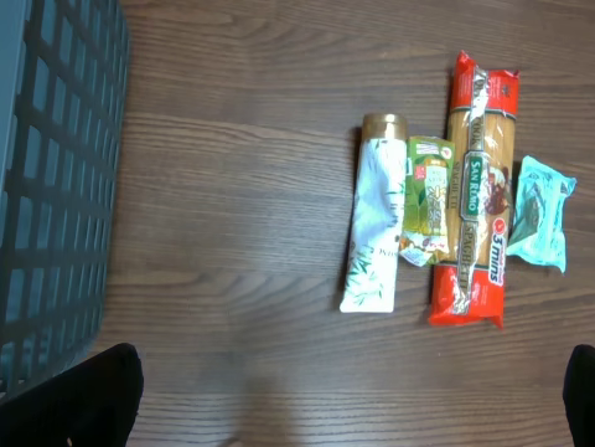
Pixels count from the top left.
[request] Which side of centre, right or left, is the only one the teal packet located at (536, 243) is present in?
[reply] Right.
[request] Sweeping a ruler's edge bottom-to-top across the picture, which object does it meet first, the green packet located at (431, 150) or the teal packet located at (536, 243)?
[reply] The teal packet.
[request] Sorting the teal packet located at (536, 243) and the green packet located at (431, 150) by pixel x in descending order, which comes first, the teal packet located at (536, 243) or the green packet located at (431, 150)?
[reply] The teal packet.
